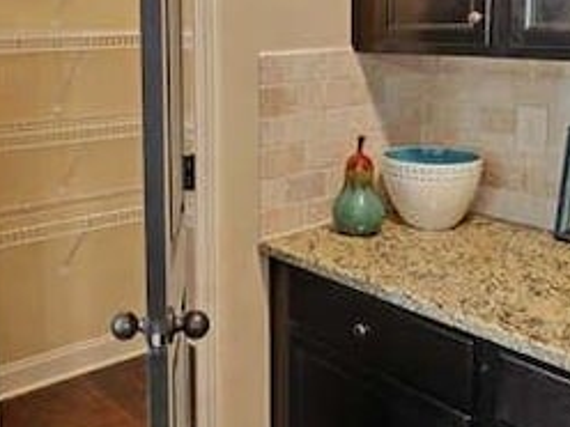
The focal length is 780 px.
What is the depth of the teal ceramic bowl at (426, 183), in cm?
201.8
